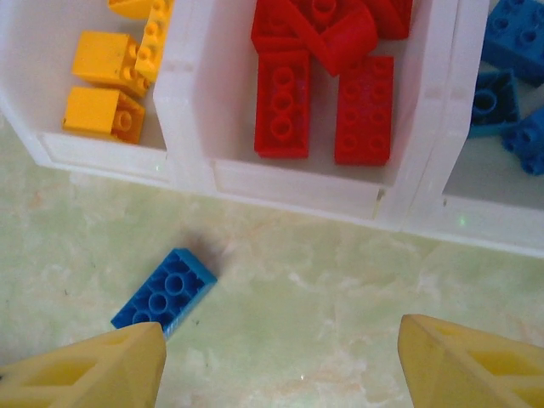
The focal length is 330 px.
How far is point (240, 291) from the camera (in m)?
0.221
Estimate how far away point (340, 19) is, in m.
0.182
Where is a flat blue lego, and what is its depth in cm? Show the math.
Pixel: (166, 293)
Opposite edges: (144, 282), (183, 316)
Span in pixels = sqrt((183 - 144)^2 + (316 - 282)^2) = 52 px
Actual span ≈ 3.4 cm
Depth = focal length * actual span / span in pixels = 330 * 3.4 / 52 = 21.6 cm
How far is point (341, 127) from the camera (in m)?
0.196
